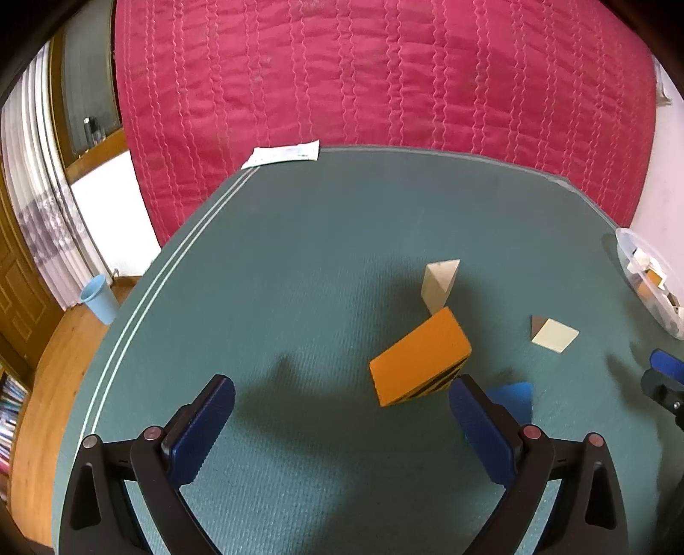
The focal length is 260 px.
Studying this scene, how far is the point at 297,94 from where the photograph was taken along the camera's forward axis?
1.417ft

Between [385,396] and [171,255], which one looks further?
[171,255]

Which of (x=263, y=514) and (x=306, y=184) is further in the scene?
(x=306, y=184)

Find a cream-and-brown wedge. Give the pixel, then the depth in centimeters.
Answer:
[553,333], 14.0 centimeters

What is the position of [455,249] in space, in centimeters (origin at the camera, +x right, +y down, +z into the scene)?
(10.5, -4.8, 23.0)

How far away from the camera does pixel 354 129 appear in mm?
486

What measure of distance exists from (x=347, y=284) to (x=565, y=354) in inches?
7.19

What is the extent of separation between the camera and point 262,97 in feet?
1.421

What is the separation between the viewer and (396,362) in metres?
0.135

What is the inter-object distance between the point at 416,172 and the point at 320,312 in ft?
1.025

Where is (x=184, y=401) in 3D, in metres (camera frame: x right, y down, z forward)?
(-0.102, 0.065, 0.136)

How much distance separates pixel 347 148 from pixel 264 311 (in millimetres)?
429

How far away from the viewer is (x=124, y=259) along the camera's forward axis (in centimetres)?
118.7

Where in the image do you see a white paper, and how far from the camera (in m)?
(281, 154), 0.450 m

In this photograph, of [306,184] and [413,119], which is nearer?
[306,184]

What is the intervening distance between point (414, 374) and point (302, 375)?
0.214ft

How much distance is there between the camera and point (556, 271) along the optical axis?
8.14 inches

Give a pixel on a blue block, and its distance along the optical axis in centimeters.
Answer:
(513, 399), 11.0 centimeters

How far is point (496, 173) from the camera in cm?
39.5

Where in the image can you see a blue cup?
(100, 299)

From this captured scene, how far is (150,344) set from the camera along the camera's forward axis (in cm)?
16.6

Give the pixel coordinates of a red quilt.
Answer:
(384, 77)

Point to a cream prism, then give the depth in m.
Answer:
[440,281], 0.158 m
